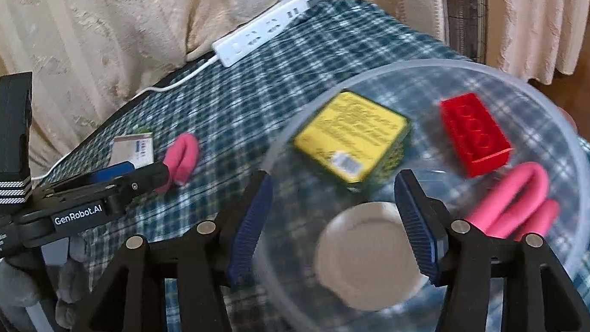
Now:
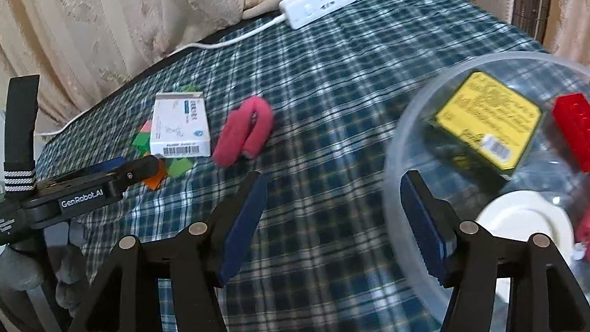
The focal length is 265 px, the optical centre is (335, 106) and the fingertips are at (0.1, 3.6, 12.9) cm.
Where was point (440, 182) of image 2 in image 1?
[318, 196]
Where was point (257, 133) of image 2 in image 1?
[184, 164]
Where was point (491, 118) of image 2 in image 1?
[347, 135]
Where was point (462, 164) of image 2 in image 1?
[328, 179]
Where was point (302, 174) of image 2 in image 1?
[214, 194]
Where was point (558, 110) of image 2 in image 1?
[445, 115]
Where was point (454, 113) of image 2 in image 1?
[310, 134]
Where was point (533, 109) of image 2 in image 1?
[397, 121]
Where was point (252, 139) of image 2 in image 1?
[181, 169]
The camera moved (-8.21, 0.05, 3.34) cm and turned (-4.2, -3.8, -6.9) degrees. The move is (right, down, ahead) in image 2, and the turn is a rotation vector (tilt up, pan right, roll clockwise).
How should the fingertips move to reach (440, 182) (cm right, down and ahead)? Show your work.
Same point in image 1: (318, 196)
Lens distortion: too large to triangulate
Depth by eye ≈ 16.7 cm
Right of the camera ≈ 7.3 cm
Down from the camera ≈ 5.3 cm
From the fingertips = (right, down, depth) - fingertips = (7.3, 5.3, 16.7) - (0.1, 3.6, 12.9) = (7.2, 1.7, 3.8) cm
If I closed now, would that point be between the fingertips? no
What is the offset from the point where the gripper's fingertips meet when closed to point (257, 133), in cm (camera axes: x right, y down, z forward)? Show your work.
Same point in image 1: (184, 164)
Lens distortion: too large to triangulate
Depth by eye ≈ 22.9 cm
Right of the camera ≈ -7.0 cm
Down from the camera ≈ 2.4 cm
From the fingertips = (right, down, depth) - fingertips = (-7.0, 2.4, 22.9) - (0.1, 3.6, 12.9) = (-7.1, -1.2, 10.0) cm
If I closed now, would that point be between the fingertips? no
